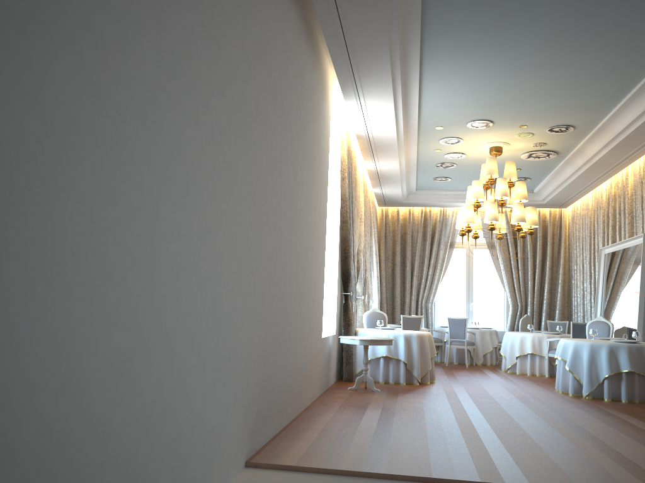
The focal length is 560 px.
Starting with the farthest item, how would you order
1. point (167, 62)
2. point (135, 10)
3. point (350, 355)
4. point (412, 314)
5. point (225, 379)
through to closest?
1. point (412, 314)
2. point (350, 355)
3. point (225, 379)
4. point (167, 62)
5. point (135, 10)

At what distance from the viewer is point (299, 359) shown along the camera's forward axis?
6.10m

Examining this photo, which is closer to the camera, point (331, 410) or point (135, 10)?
point (135, 10)

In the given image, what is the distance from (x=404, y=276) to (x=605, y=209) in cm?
540

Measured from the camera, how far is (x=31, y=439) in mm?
1802

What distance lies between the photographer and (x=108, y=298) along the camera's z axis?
2240 mm

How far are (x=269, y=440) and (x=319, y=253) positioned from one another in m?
2.88

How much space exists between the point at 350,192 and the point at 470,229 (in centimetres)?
237

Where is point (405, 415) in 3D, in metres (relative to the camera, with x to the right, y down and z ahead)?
(0.94, 1.97, 6.31)

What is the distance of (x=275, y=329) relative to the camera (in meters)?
5.00

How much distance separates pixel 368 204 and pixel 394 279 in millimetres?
3291

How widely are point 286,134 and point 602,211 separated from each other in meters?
9.47

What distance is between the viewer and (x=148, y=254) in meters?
2.58

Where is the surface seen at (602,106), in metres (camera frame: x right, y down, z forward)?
(4.17, -2.01, 8.32)

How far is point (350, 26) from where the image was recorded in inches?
226

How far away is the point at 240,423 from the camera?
13.2 ft

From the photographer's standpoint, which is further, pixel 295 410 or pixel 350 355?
pixel 350 355

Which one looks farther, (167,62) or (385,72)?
(385,72)

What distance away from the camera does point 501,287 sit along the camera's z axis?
15.2 meters

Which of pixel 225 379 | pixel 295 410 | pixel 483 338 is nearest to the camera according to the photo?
pixel 225 379

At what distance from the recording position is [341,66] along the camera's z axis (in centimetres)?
670

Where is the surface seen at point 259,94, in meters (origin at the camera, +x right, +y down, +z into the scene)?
(-0.49, -1.15, 4.34)

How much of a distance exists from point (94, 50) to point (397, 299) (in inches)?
530
